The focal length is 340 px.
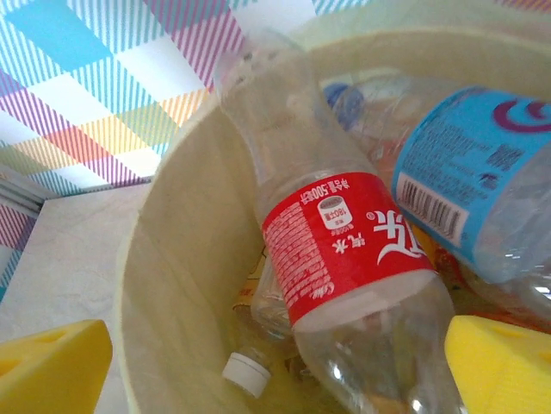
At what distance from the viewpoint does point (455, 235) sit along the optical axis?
132 millimetres

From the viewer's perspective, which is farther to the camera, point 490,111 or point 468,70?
point 468,70

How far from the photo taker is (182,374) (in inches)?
7.38

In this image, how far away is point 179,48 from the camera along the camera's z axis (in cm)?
42.1

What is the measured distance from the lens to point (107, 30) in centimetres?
40.5

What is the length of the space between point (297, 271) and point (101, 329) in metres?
0.073

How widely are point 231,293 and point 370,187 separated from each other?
17.6cm

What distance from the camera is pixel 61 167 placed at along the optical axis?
2.279 feet

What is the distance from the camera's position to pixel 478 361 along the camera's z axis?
0.261 ft

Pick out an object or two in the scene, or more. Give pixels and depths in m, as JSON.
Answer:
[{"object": "blue-labelled bottle", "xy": [473, 172], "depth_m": 0.123}, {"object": "bin", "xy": [182, 260], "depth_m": 0.241}, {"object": "red label", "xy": [344, 242], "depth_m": 0.128}]

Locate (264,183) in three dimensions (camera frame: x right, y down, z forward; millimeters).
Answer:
(-3, -12, 165)

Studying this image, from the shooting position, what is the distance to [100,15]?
0.388 metres

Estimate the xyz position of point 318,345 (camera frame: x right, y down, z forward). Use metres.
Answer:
(0.018, 0.051, 0.125)

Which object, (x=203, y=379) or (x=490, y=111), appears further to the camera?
(x=203, y=379)

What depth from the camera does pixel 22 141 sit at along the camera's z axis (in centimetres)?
62.1

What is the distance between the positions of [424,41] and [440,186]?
0.412 feet

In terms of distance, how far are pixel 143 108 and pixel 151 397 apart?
46.1 cm

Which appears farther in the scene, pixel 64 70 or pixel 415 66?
pixel 64 70
